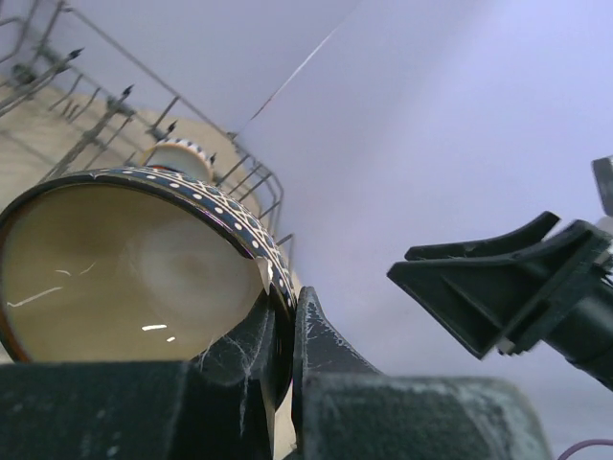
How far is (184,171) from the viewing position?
1.908 feet

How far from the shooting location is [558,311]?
0.219 m

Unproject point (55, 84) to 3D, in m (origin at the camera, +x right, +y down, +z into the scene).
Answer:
(-0.434, -0.252, 0.624)

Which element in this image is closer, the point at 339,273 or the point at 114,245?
the point at 114,245

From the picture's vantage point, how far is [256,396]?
0.205 feet

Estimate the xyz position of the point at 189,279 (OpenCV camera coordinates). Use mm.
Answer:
(-51, 19, 156)

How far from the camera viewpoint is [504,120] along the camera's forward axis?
62.3 cm

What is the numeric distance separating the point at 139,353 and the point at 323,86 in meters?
0.792

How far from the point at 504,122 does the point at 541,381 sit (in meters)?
0.426

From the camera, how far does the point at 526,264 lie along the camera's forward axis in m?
0.223

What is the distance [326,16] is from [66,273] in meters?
0.802

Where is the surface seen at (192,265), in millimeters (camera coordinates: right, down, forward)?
(-49, 13, 153)

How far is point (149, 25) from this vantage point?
618 millimetres

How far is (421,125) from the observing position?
0.709 m

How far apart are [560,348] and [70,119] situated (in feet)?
2.378

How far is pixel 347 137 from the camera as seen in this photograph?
2.645ft

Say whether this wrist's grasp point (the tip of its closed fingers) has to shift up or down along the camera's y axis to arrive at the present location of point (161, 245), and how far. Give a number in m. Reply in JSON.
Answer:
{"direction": "up", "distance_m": 0.020}

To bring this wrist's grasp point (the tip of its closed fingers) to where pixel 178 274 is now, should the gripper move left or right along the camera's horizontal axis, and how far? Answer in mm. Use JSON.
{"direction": "left", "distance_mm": 47}

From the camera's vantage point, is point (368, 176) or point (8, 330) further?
point (368, 176)

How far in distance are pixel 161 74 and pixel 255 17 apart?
210 millimetres

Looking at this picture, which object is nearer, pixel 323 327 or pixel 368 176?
pixel 323 327

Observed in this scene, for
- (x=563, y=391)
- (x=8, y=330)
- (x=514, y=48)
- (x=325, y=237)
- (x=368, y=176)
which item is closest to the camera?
(x=8, y=330)

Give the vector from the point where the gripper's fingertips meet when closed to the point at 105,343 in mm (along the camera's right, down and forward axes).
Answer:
(-76, 20, 2)

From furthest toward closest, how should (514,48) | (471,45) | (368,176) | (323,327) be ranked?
(368,176) → (471,45) → (514,48) → (323,327)

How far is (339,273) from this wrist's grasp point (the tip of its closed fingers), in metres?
0.678

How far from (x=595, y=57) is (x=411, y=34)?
0.310 metres

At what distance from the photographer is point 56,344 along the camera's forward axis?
0.460ft
